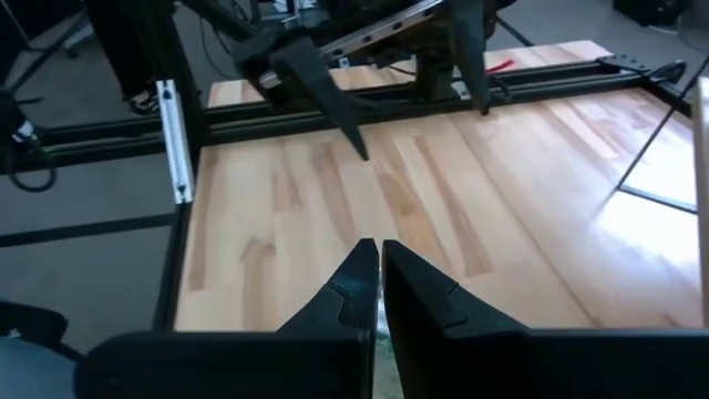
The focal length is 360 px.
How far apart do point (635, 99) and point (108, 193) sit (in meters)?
1.88

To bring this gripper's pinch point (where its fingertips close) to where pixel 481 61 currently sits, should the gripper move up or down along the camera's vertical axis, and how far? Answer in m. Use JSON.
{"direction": "up", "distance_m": 0.091}

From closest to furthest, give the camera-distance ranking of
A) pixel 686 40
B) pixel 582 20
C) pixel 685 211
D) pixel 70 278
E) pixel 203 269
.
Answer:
1. pixel 203 269
2. pixel 685 211
3. pixel 70 278
4. pixel 686 40
5. pixel 582 20

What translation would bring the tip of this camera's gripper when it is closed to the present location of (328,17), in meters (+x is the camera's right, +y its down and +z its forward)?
(-0.026, -0.132, 0.118)

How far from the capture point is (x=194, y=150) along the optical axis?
0.51 metres

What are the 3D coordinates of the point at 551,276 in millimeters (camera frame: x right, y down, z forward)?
(199, 80, 360)

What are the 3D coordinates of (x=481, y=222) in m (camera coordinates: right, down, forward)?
(0.146, 0.029, 0.411)

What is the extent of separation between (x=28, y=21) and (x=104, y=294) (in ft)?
7.20

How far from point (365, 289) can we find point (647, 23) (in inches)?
143.63

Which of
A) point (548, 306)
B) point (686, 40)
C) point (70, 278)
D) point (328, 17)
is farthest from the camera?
point (686, 40)

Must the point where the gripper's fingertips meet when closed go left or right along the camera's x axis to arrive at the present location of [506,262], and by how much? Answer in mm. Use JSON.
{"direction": "right", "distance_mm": 149}

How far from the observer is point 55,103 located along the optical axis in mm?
2136

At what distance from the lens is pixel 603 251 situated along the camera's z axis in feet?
1.25

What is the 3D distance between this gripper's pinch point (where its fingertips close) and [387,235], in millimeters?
295

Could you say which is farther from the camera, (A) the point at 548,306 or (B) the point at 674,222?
(B) the point at 674,222

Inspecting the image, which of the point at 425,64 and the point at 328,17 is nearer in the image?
the point at 328,17

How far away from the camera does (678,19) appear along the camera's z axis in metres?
2.64

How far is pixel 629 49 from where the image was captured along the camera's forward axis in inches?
94.34

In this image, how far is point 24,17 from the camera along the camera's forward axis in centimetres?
228.8

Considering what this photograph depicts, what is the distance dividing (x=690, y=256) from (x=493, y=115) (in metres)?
0.30

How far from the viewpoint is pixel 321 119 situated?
1.768 feet

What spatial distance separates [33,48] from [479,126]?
3.06m

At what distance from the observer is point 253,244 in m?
0.40

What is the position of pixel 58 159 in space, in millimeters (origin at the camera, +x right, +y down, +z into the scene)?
(-411, -52, 498)

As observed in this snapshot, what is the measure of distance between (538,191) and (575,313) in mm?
162

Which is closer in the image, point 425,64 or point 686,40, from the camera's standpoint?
point 425,64

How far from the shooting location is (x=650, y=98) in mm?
584
